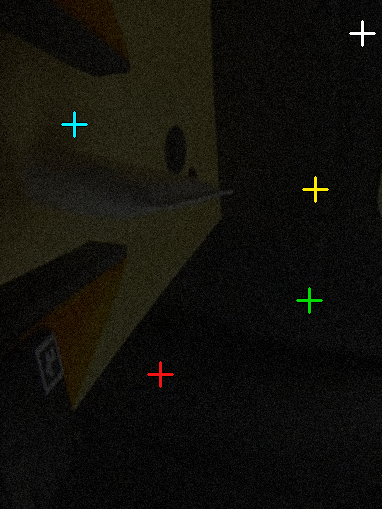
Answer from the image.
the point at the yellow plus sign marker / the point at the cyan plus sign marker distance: 381 millimetres
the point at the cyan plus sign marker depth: 256 millimetres
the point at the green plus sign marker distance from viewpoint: 579 millimetres
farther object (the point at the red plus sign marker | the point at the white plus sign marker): The point at the red plus sign marker
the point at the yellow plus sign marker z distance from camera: 456 millimetres
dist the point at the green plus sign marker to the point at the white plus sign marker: 456 millimetres
